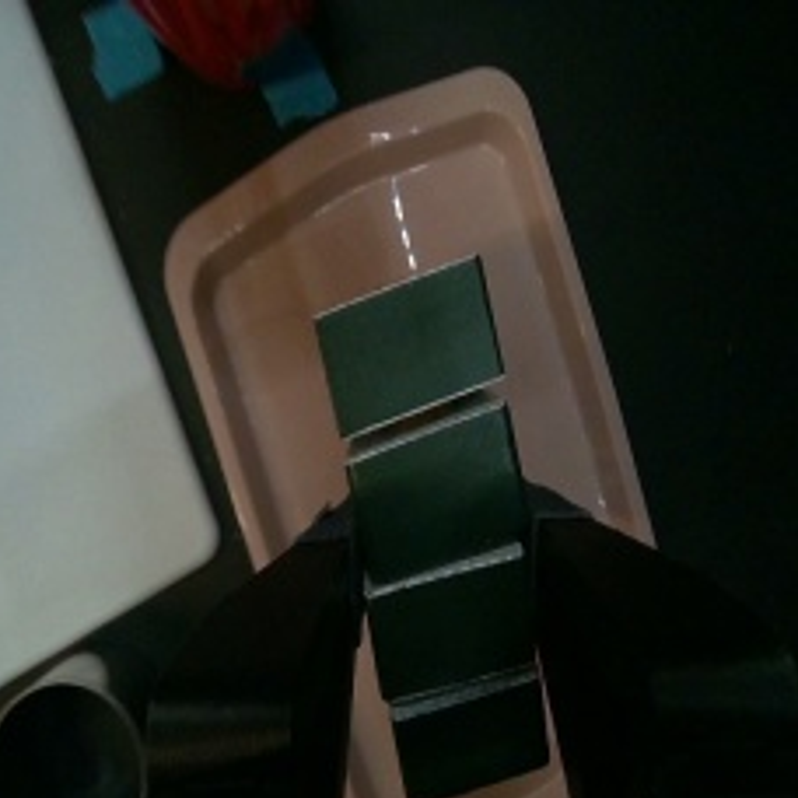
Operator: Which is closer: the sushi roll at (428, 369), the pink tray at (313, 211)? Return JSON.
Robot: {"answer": "sushi roll"}
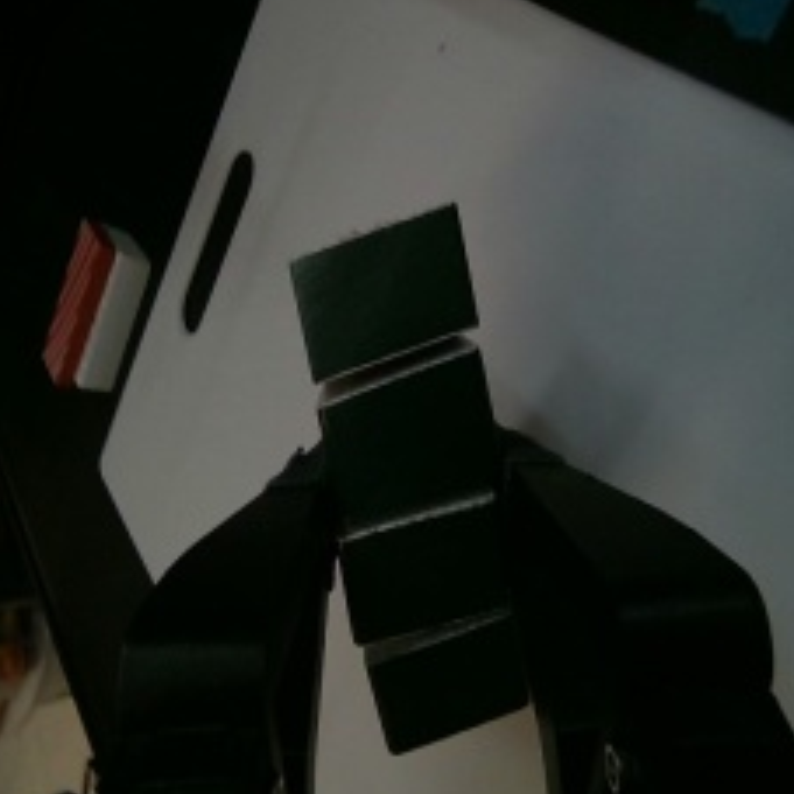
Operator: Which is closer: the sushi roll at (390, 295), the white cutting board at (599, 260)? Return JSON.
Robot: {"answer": "sushi roll"}
